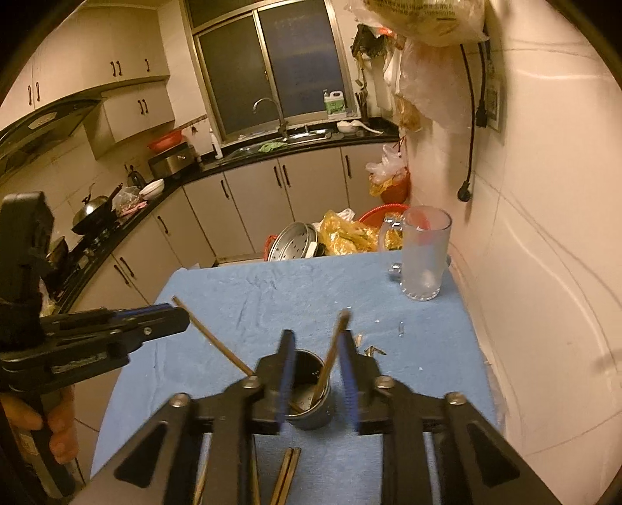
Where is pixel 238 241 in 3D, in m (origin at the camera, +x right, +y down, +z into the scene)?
(-0.561, -0.237, 1.682)

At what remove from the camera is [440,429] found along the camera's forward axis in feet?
0.203

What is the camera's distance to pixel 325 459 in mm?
234

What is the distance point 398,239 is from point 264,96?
5.165 ft

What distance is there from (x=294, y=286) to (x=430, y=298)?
26.2 cm

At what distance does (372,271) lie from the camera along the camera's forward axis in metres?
0.469

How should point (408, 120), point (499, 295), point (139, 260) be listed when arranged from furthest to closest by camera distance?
point (139, 260), point (408, 120), point (499, 295)

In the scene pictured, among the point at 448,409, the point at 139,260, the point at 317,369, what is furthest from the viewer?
the point at 139,260

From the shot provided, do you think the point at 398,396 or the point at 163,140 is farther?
the point at 163,140

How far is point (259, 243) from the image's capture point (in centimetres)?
168.6

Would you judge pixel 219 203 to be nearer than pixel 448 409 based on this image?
No

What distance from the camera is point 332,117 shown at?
150.2 cm

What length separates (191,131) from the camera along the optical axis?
155.0cm

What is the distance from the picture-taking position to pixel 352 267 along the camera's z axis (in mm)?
487

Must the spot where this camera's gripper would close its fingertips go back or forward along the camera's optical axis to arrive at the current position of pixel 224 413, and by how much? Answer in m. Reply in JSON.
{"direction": "back", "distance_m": 0.065}

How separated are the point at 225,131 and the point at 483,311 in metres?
2.119

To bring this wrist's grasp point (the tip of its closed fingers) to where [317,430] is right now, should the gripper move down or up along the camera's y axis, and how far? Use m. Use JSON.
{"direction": "down", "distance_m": 0.170}

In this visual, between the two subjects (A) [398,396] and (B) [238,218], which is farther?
(B) [238,218]

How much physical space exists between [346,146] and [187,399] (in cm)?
134.0

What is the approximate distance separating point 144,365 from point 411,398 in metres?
0.515

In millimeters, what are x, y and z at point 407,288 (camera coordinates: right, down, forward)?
(164, 26, 402)

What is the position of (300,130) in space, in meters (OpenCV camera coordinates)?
(-0.104, -1.045, 1.514)

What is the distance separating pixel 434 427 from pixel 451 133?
696 mm

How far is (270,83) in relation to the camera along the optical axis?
137.2cm

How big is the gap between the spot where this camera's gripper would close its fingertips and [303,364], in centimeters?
15.4

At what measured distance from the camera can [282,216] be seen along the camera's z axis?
1519mm

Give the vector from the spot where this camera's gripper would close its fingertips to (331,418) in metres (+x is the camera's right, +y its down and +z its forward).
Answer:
(0.021, 0.156, 0.147)
